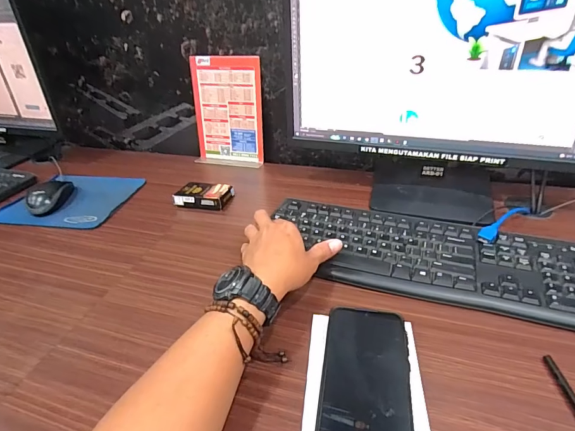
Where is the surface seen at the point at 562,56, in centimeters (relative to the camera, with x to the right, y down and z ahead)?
(35.0, -20.3, 46.2)

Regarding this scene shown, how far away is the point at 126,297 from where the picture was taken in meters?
0.46

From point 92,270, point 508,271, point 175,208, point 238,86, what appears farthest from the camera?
point 238,86

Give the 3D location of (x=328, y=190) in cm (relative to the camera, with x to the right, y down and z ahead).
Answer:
(7.6, -4.7, 67.1)

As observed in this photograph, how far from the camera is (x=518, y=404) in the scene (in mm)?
323

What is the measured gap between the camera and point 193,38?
71.5cm

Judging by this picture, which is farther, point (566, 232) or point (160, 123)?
point (160, 123)

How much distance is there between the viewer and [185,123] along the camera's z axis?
82.2cm

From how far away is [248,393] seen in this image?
1.121ft

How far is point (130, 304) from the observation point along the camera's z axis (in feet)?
1.47

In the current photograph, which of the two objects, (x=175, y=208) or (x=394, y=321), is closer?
(x=394, y=321)

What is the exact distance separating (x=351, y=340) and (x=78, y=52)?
2.780ft

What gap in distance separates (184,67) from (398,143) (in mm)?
467

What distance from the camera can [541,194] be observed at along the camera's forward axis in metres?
0.57

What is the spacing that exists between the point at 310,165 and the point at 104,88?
521 millimetres

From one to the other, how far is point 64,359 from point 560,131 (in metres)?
0.69

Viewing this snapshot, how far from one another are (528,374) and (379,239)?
219mm

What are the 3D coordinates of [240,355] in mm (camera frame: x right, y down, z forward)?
(-41, 121, 311)

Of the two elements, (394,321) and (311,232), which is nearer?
(394,321)

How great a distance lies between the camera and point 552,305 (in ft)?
1.30

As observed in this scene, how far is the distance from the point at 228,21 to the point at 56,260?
0.51 metres

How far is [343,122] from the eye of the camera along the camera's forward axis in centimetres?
60.4

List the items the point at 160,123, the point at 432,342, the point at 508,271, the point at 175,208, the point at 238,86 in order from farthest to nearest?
the point at 160,123
the point at 238,86
the point at 175,208
the point at 508,271
the point at 432,342
